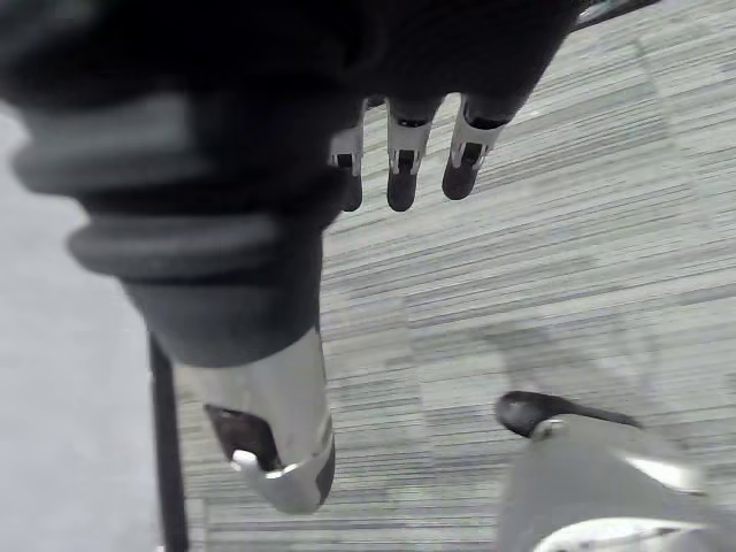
* **pixel (137,514) depth estimate:** 539 millimeters.
* **depth reading for pixel (185,491):** 625 millimeters.
* **distance camera to pixel (614,350):** 495 millimeters.
* **pixel (169,475) distance from viewpoint:** 605 millimeters.
* **closer to camera (pixel (362,38) vs pixel (549,305)):** Pixel (362,38).
* **depth at pixel (468,321):** 572 millimeters.
* **true distance pixel (169,475) to pixel (468,321):** 582 millimeters.
